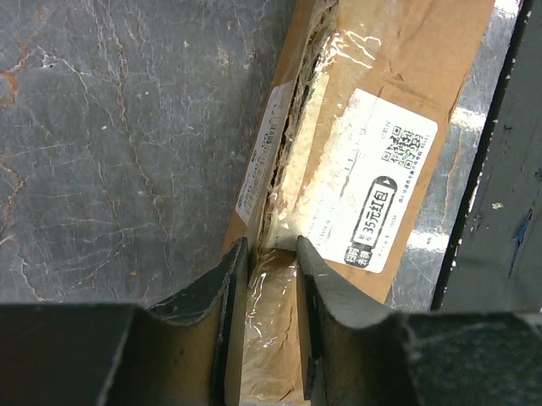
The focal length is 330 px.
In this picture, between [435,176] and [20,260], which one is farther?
[435,176]

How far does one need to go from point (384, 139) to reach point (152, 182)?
0.418 feet

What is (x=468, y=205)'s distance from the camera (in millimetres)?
259

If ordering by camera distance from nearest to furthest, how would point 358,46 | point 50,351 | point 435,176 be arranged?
1. point 50,351
2. point 358,46
3. point 435,176

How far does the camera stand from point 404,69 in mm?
140

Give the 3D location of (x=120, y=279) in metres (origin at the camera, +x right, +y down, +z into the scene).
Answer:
(-0.092, 0.045, 0.196)

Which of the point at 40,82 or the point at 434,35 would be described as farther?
the point at 40,82

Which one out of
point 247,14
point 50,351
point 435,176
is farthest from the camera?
point 435,176

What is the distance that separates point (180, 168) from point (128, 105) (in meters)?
0.04

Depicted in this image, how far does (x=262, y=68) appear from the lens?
193mm

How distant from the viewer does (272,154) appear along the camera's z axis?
0.459 ft

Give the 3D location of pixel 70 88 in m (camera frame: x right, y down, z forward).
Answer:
(-0.105, -0.059, 0.169)

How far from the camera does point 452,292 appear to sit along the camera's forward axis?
272 millimetres

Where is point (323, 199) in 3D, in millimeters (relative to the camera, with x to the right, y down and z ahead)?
(21, -2, 143)

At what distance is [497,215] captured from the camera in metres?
0.27

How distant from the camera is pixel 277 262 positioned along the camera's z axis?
0.14 m

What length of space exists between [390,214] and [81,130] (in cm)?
16.4

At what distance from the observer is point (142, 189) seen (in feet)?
0.62

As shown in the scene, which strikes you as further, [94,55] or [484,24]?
[94,55]

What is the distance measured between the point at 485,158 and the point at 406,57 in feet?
0.52

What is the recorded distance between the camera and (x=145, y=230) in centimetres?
19.4

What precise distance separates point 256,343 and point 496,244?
23.6 centimetres

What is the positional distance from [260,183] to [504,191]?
224mm
